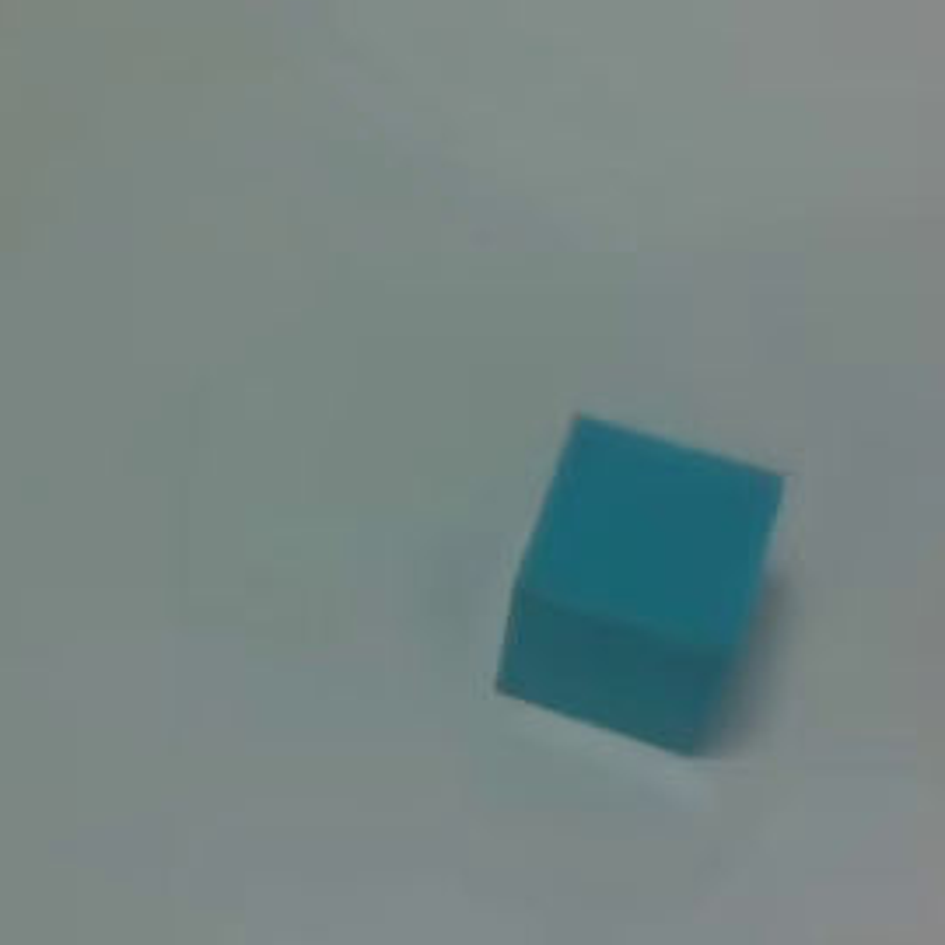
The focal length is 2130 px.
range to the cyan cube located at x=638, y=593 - 39.8 cm
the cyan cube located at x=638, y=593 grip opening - 4.2 cm
